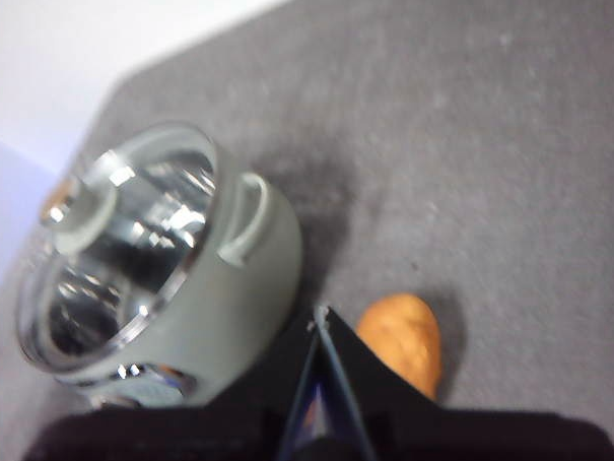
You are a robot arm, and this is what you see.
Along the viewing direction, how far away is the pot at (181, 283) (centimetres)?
I'd say 32.4 cm.
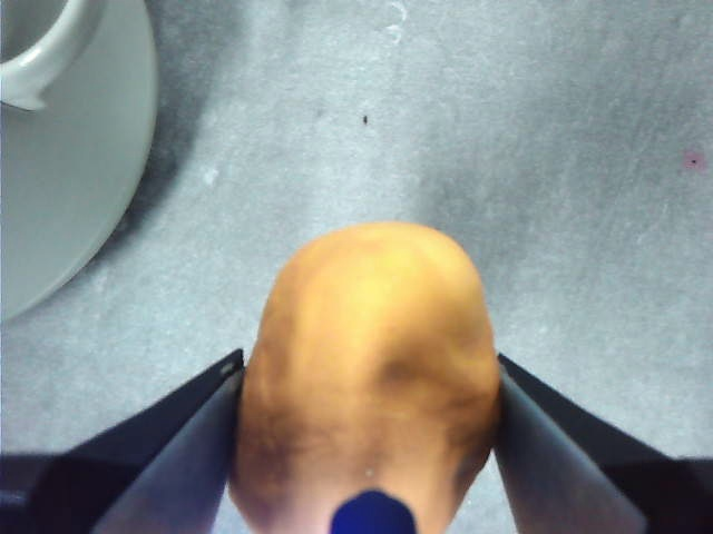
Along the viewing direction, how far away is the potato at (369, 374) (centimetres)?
I'd say 8.8 cm.
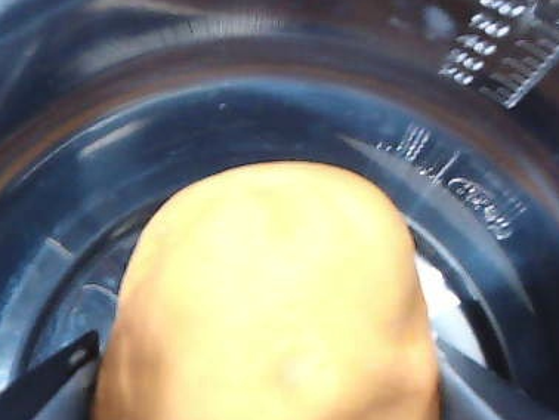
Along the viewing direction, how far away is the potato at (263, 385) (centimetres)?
I'd say 10.1 cm.
